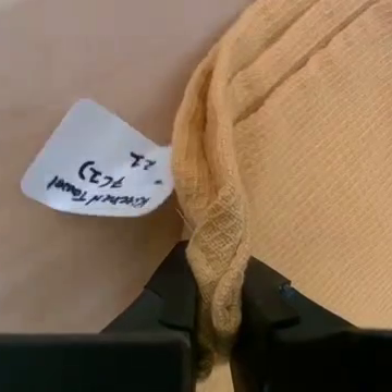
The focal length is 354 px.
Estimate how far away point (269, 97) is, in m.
0.122
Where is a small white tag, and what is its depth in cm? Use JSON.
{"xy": [99, 174], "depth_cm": 11.2}
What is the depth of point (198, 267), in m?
0.084
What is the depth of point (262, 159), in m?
0.123
